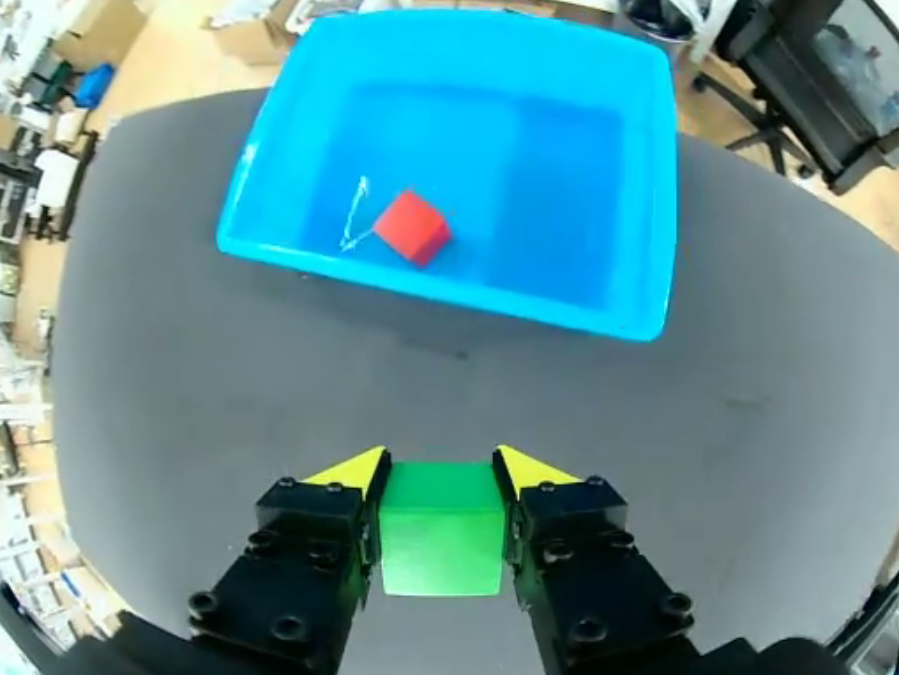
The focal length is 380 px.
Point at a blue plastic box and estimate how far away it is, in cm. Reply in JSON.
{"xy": [532, 126], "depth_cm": 22.1}
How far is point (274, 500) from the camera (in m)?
0.074
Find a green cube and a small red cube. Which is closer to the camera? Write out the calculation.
Green cube: at (440, 509), depth ≈ 8.9 cm
Small red cube: at (410, 223), depth ≈ 19.6 cm
Depths: 8.9 < 19.6
Closer to the camera: green cube
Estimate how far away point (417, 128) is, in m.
0.231
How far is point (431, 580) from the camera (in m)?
0.089
